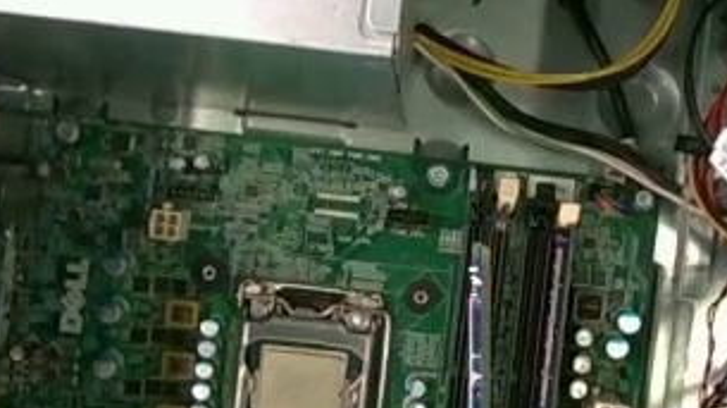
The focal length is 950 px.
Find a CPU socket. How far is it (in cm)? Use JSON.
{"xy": [311, 385], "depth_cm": 32.6}
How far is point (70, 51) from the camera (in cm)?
23.5
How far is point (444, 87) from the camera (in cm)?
34.0
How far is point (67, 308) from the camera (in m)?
0.331
